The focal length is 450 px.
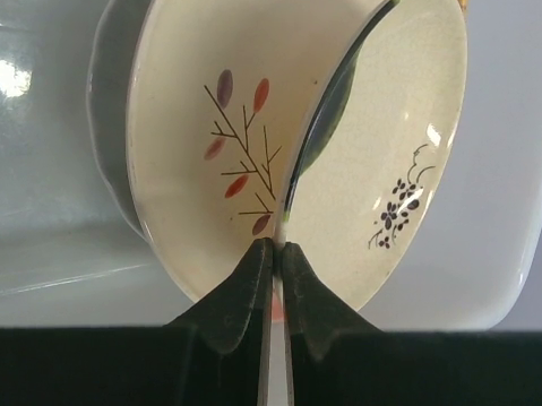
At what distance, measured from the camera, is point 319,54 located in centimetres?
20.7

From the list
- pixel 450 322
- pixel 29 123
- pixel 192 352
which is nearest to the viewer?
pixel 192 352

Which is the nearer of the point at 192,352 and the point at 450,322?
the point at 192,352

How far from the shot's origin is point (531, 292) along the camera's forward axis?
644 millimetres

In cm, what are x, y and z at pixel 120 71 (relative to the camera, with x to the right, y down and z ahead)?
(-5.7, -5.0, 16.9)

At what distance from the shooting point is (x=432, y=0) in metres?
0.163

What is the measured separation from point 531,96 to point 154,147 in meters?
0.270

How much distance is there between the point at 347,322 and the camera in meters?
0.081

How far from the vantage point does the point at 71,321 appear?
0.235 m

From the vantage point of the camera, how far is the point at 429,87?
206mm

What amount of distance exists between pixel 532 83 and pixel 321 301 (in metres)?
0.290

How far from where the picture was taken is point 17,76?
185 mm

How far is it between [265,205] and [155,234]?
0.058 m

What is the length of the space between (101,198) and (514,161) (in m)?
0.277

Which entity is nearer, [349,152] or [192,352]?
[192,352]

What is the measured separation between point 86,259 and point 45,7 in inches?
4.70

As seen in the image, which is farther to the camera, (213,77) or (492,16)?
(492,16)

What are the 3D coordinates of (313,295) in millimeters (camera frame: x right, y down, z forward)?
(9, 20, 95)

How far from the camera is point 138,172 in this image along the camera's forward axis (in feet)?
0.526

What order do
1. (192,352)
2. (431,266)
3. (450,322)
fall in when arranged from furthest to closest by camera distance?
(431,266) → (450,322) → (192,352)

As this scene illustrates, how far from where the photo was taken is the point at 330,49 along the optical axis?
21.1 centimetres

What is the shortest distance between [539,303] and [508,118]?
445mm

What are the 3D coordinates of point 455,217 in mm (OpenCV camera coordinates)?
(142, 11, 337)
